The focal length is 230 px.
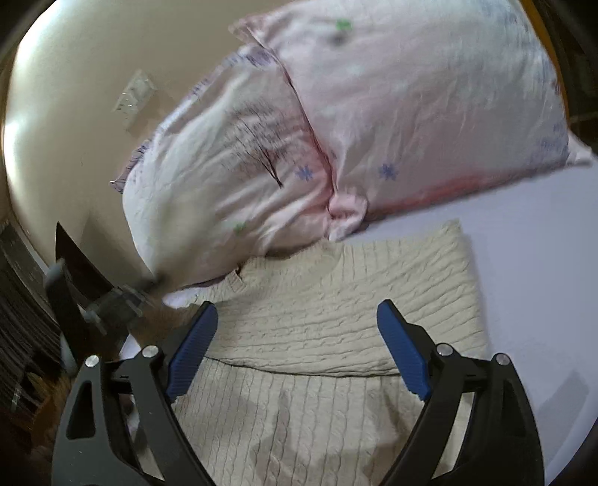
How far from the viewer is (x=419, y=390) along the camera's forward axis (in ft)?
0.198

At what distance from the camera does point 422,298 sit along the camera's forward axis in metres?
0.189

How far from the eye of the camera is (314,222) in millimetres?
329

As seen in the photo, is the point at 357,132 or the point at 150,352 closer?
the point at 150,352

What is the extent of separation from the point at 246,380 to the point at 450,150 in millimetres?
350

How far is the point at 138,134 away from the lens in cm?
45.3

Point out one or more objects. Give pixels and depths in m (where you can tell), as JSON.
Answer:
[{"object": "socket plate", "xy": [134, 97], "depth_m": 0.376}, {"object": "cream cable-knit sweater", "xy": [336, 310]}, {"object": "beige wall", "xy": [75, 112]}, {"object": "pale lilac bed sheet", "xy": [530, 261]}]

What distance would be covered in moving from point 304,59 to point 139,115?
0.466m

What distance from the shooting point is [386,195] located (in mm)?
278

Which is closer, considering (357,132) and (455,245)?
(455,245)

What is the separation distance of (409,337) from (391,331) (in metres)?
0.016

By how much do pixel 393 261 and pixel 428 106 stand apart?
0.581 feet

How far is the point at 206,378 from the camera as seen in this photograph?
25.1 centimetres

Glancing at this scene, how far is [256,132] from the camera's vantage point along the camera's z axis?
291 mm

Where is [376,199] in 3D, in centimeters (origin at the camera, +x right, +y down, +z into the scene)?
(10.4, -6.1, 28.8)

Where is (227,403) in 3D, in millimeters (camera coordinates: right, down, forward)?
(-82, 181, 207)

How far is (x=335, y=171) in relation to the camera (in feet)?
1.019

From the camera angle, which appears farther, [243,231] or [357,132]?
[243,231]
